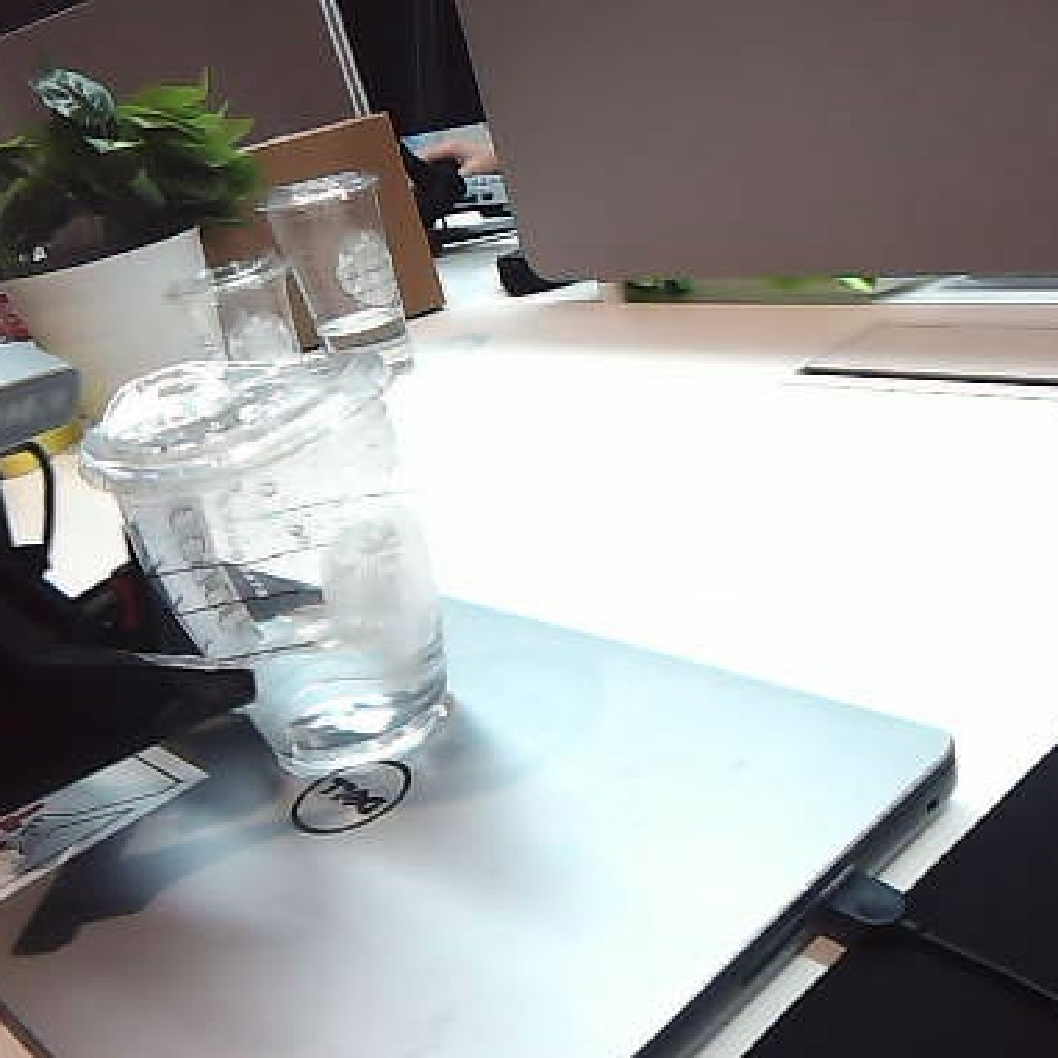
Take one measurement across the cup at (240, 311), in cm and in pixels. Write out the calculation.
Actual size ≈ 7.4 cm
Endpoints: (187, 319), (286, 305)
Apparent size = √((286 - 187)² + (319 - 305)²) = 100 px
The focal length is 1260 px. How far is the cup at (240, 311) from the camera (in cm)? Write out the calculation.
Distance = focal length × actual size / apparent size = 1260 × 7.4 / 100 = 93.2 cm
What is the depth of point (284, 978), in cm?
33.7
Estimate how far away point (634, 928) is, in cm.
32.3
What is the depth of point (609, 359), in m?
0.909
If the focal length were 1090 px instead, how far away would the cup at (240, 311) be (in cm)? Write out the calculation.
Distance = focal length × actual size / apparent size = 1090 × 7.4 / 100 = 80.7 cm
